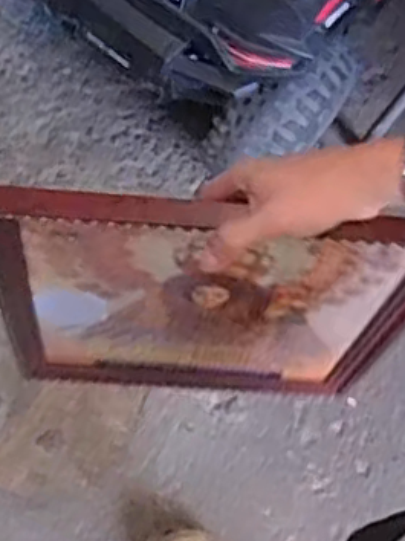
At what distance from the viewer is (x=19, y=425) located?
53.45 inches

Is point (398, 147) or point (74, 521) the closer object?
point (398, 147)

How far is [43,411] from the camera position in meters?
1.367

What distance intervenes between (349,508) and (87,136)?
2.547ft

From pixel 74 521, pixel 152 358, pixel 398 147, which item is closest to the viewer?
pixel 398 147

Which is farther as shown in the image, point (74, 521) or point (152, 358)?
point (74, 521)

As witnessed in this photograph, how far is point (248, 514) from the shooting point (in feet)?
4.552

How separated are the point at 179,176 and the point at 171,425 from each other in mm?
453

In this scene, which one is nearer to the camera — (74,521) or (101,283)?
(101,283)

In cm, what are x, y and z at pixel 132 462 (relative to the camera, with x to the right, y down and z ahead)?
(-10.9, 29.3, 136.9)

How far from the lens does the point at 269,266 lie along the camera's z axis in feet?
2.140

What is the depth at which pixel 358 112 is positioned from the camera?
1703 mm

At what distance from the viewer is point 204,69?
1.203 meters

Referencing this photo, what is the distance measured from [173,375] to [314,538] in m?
0.580

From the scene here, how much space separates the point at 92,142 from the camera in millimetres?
1562

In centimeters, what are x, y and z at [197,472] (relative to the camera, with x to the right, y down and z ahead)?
(-0.7, 31.3, 138.8)

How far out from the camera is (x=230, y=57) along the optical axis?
117.4cm

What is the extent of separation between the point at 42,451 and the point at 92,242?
0.795m

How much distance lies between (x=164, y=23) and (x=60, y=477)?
701 mm

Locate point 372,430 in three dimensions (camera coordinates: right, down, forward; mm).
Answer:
(283, 263, 1474)

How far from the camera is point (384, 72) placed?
174.1 cm

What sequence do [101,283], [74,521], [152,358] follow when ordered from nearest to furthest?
[101,283] < [152,358] < [74,521]

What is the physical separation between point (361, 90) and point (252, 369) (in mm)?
952
